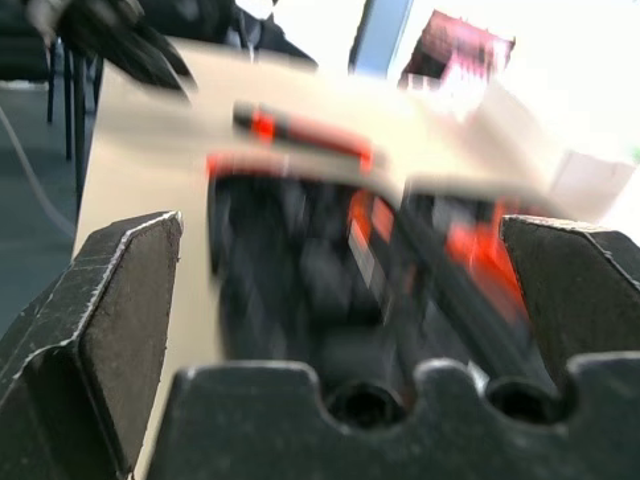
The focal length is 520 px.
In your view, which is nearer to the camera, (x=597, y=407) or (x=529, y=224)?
(x=597, y=407)

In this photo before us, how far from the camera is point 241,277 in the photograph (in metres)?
0.28

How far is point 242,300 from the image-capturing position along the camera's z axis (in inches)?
10.56

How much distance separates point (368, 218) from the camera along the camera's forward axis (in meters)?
0.37

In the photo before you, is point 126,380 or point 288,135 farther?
point 288,135

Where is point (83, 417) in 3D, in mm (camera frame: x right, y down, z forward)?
(-28, 21, 61)

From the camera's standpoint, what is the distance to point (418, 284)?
0.32 meters

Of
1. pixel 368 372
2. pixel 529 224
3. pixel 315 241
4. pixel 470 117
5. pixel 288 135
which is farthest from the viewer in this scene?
pixel 470 117

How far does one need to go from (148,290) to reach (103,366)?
19 millimetres

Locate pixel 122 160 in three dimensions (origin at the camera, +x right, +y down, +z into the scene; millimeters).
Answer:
(-146, -59, 379)

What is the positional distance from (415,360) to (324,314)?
5.3 cm

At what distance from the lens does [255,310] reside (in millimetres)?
268

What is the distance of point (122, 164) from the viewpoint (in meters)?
0.38

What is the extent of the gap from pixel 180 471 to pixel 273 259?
27.3cm

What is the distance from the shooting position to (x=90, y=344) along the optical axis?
0.06m

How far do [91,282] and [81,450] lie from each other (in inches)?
0.78

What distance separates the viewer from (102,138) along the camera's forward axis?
0.40 metres

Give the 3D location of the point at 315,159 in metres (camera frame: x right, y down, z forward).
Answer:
(-0.005, -0.073, 0.464)

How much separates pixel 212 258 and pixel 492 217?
230mm

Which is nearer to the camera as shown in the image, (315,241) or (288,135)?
(315,241)

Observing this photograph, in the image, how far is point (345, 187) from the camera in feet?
1.29

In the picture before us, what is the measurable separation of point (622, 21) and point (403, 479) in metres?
1.01

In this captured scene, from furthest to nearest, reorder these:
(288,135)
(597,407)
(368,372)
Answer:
(288,135) → (368,372) → (597,407)
